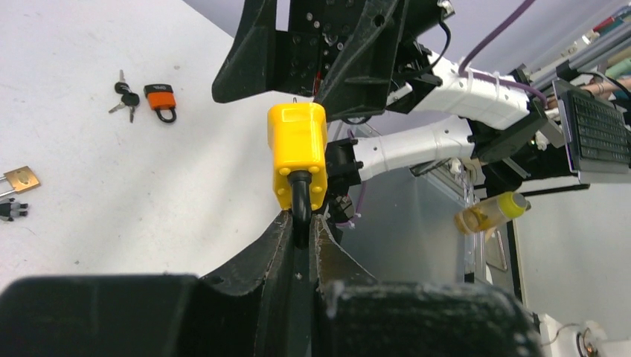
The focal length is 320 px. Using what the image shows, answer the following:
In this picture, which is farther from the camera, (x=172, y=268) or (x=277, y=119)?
(x=172, y=268)

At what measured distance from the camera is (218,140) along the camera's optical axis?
0.611 meters

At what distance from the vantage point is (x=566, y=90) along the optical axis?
0.573 m

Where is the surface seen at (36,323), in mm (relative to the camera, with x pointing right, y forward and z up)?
(-27, 31, -14)

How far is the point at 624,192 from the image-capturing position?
6.563ft

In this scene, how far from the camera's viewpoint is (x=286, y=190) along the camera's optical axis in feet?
0.494

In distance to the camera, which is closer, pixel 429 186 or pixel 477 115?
pixel 477 115

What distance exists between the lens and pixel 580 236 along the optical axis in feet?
6.838

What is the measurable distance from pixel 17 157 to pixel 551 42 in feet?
3.127

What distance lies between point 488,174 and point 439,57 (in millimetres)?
1416

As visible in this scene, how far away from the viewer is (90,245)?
433 mm

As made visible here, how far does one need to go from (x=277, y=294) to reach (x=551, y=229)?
2.812 m

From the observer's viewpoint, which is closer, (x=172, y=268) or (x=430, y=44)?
(x=172, y=268)

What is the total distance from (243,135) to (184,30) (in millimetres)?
270

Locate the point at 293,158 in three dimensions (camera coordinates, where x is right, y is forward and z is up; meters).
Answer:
(-0.009, 0.141, 0.010)

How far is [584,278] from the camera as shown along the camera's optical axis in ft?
6.382

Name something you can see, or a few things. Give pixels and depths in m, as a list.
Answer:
- yellow-capped bottle (492,212): 0.827 m
- brass padlock (18,178): 0.414 m
- orange padlock (160,98): 0.561 m

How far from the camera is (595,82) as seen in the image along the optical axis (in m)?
0.608
